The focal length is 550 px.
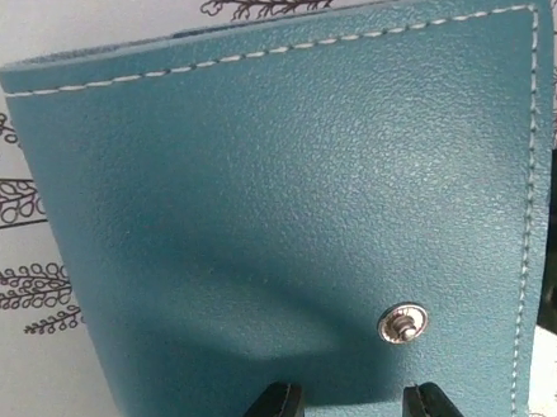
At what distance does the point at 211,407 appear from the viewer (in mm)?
91

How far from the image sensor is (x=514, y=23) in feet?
0.24

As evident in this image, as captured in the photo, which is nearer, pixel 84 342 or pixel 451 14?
pixel 451 14

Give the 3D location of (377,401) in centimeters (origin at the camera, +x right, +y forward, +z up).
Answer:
(1.8, 9.9, -3.5)

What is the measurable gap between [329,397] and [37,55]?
0.231 feet

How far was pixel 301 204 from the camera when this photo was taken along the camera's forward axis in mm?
79

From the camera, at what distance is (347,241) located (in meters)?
0.08

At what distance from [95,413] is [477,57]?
8.4 cm

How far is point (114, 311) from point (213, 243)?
1.7 centimetres

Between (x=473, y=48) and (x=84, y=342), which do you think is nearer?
(x=473, y=48)

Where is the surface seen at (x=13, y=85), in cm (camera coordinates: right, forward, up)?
(-3.0, 6.8, 1.4)

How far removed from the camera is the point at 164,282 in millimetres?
80

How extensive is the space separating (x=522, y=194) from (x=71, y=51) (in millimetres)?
71

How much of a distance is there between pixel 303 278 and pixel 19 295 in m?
0.04

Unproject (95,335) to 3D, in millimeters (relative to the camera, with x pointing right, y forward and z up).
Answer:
(-27, 84, -19)

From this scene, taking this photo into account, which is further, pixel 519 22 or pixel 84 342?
pixel 84 342

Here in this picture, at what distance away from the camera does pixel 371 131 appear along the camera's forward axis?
76 millimetres

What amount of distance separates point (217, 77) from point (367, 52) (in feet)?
0.06

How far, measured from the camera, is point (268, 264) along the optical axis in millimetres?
82

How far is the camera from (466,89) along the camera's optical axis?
0.247 ft

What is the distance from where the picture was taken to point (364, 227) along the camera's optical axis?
3.24 inches
